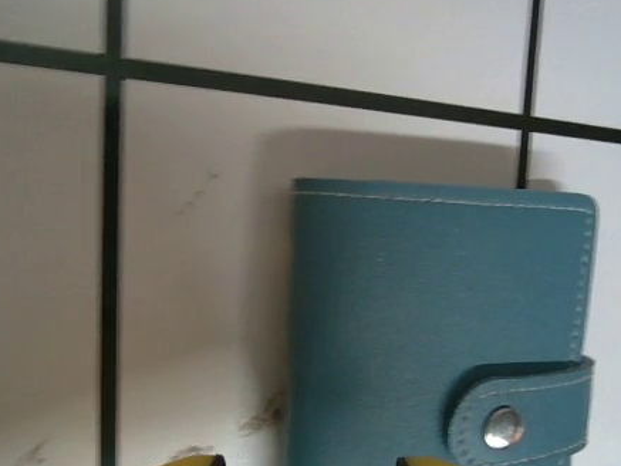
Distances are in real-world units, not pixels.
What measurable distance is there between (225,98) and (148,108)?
1.5 cm

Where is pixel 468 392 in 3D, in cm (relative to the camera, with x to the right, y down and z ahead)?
(3.4, 3.5, 12.0)

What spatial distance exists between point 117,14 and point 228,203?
0.041 meters

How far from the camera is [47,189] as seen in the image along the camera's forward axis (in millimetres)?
104

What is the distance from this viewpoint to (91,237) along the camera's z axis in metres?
0.107

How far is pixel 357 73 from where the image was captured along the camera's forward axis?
0.127m

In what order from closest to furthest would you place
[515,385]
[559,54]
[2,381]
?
[2,381] < [515,385] < [559,54]

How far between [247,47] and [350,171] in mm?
34

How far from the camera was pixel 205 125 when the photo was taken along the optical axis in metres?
0.115

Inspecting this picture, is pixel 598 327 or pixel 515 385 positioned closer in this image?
pixel 515 385

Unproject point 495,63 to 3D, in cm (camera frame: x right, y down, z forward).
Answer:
(4.5, -4.1, 14.1)

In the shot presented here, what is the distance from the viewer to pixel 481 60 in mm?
139

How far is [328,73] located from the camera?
124mm

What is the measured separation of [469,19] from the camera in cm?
13.7

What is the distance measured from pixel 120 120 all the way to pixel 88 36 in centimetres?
1.6

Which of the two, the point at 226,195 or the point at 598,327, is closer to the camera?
the point at 226,195

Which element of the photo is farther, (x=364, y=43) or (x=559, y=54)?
(x=559, y=54)

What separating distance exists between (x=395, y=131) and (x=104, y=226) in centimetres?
6.7

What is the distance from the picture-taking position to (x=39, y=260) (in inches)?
4.09

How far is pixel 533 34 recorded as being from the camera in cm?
14.5

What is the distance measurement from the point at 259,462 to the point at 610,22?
0.474 feet

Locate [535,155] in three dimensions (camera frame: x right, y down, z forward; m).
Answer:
(0.058, -0.020, 0.147)

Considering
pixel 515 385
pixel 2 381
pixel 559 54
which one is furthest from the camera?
pixel 559 54
